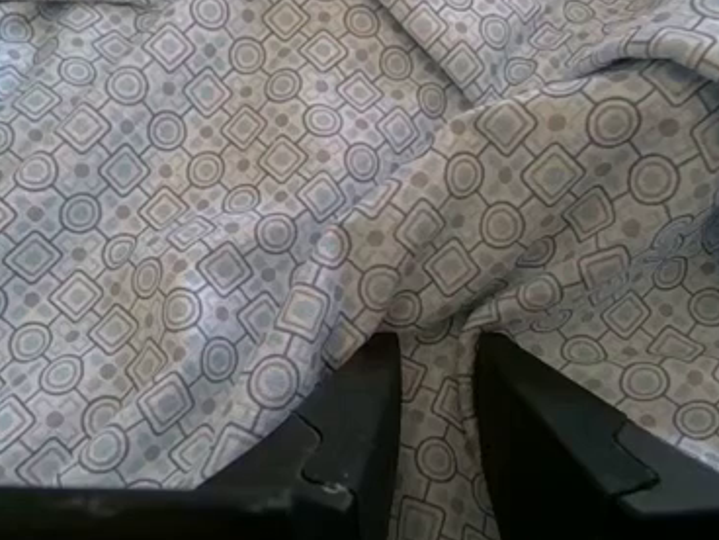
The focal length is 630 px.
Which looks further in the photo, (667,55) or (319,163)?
(319,163)

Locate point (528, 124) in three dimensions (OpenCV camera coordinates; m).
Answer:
(0.025, -0.021, 0.092)

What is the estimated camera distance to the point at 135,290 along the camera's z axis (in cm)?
11.9

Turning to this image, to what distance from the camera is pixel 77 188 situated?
4.94 inches

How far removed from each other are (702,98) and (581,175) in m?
0.02

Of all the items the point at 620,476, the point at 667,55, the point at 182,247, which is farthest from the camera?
the point at 182,247

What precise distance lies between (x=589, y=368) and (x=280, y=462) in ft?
0.22

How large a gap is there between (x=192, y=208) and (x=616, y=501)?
95 mm

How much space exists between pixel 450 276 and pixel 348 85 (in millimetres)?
56

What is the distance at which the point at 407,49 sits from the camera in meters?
0.14

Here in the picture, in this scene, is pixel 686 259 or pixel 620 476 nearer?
pixel 620 476

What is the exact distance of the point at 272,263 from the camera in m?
0.12

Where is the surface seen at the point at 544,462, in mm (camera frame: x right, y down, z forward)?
(21, 22, 72)

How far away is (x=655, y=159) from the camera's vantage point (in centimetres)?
9.1

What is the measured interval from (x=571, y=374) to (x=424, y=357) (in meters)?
0.03

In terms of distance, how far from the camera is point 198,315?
11.2 centimetres

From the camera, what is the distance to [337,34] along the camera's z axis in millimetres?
141

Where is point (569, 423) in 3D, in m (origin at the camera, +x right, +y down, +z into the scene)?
(0.024, 0.017, 0.072)

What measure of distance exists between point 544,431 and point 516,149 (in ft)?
0.14

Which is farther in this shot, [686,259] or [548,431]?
[686,259]

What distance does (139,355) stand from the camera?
0.371 ft

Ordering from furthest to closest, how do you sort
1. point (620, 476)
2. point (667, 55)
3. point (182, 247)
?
point (182, 247) → point (667, 55) → point (620, 476)

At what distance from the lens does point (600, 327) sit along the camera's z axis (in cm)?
11.2
